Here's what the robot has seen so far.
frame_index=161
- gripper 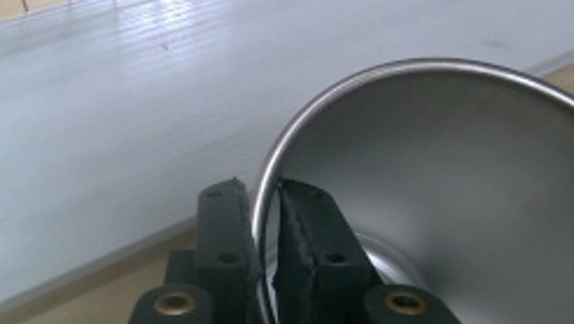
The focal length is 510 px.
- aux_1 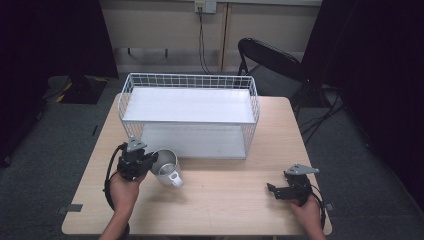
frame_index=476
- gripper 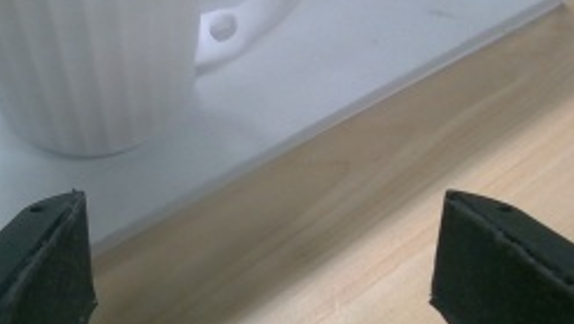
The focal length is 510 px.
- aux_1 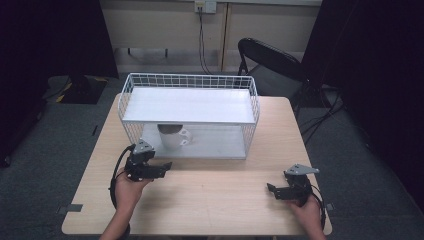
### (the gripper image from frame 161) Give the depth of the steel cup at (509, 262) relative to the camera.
About 6.8 inches

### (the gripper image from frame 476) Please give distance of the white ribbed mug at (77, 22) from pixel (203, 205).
About 3.5 inches

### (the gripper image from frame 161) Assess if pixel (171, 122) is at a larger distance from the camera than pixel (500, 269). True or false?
True

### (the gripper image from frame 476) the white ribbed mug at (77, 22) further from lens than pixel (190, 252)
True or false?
False

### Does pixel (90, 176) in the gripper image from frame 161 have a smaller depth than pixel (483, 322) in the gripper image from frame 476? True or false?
False

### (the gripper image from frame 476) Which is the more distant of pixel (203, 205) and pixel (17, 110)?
Pixel (203, 205)

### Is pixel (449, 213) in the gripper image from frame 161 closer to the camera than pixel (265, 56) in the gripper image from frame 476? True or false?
True

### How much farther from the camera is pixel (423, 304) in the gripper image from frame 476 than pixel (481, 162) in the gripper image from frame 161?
1.3 inches

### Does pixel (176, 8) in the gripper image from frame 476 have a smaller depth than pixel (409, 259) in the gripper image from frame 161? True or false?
True

